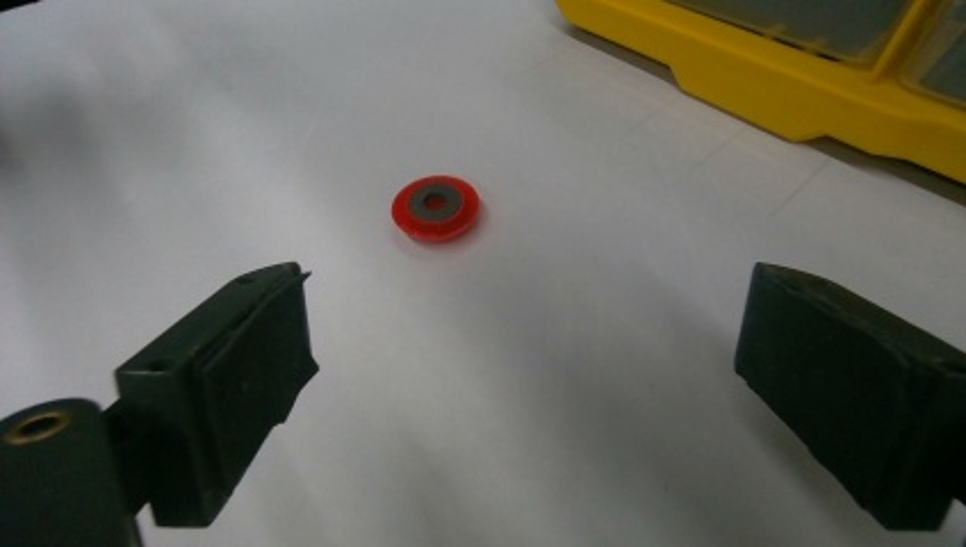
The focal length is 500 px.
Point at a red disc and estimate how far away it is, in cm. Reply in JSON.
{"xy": [438, 203], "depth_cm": 16.7}
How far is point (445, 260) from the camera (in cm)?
15.8
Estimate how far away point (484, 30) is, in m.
0.245
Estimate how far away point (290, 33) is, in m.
0.255
